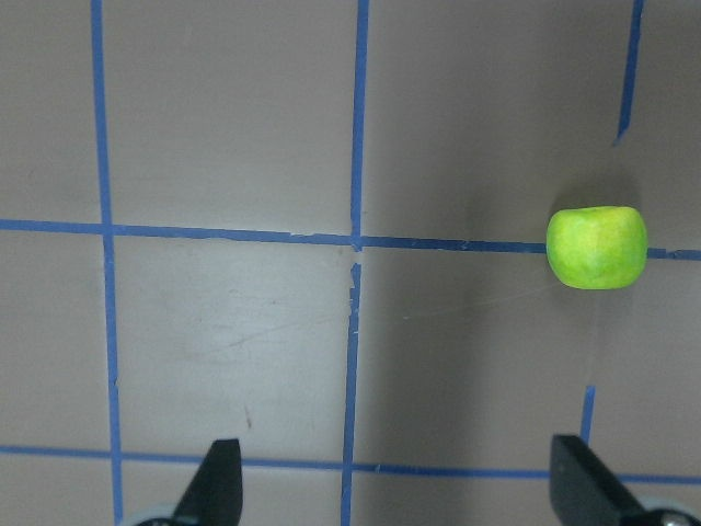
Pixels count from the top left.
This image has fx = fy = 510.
The camera sees the point at x=171, y=436 at a depth of 521 mm.
The segment joining the point at x=241, y=356 and the point at x=633, y=198 has a length of 405 mm.
Taking the point at x=579, y=277 as the reference, the point at x=241, y=356 is farther away by 75 mm.
The 3D distance between the point at x=579, y=202 and the point at x=579, y=277 comes to 86 mm.
A straight line from the point at x=479, y=255 to the point at x=171, y=436 would be 360 mm long.
As far as I can tell, the point at x=191, y=137 is 471 mm from the camera.
The camera sees the point at x=579, y=202 at a depth of 477 mm.
